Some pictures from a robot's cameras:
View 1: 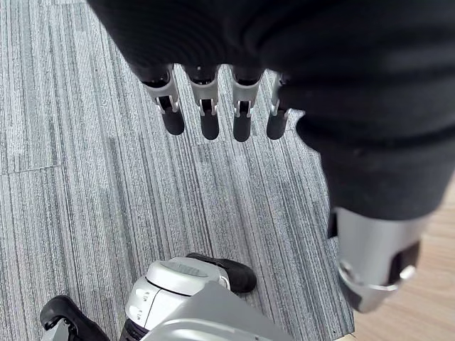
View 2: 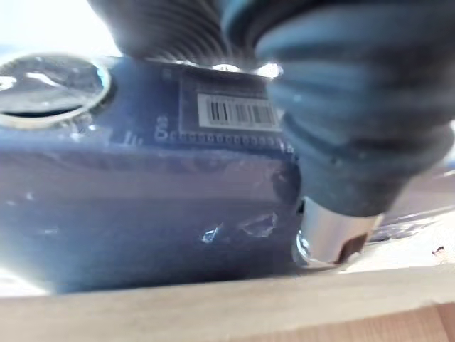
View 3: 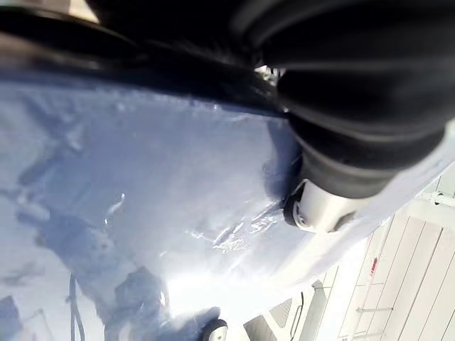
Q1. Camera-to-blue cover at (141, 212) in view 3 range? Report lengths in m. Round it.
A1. 0.07 meters.

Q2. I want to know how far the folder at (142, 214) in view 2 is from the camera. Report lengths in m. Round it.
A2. 0.10 meters.

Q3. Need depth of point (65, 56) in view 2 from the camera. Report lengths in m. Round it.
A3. 0.09 meters.

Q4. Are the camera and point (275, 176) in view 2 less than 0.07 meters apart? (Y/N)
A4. N.

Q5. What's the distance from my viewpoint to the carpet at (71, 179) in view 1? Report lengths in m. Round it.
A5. 0.53 meters.

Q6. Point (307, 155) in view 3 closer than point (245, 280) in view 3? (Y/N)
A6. Y.

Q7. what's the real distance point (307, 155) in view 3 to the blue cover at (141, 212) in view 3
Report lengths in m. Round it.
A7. 0.06 meters.

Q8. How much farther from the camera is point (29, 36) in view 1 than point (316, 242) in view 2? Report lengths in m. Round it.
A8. 0.47 meters.

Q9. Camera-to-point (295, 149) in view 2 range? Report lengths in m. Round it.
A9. 0.09 meters.

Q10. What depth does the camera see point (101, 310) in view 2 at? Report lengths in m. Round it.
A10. 0.10 meters.

